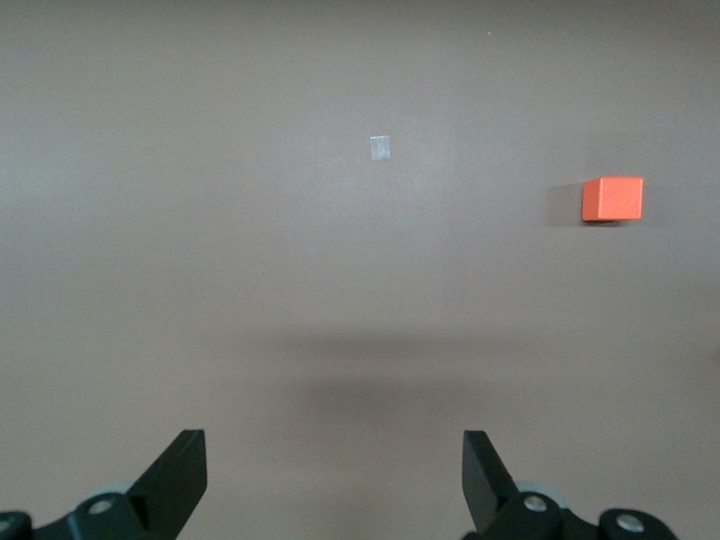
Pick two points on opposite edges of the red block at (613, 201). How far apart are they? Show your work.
Actual span ≈ 5.0 cm
Edge pixels: (613, 177), (613, 219)
Span in pixels = 219 - 177 = 42 px
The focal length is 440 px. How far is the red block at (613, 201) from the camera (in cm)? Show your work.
Distance = focal length * actual span / span in pixels = 440 * 5.0 / 42 = 52.4 cm
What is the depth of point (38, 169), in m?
0.605
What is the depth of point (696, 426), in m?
0.574
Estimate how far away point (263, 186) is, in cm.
58.5
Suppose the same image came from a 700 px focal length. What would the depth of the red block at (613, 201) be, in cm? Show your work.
Distance = focal length * actual span / span in pixels = 700 * 5.0 / 42 = 83.3 cm
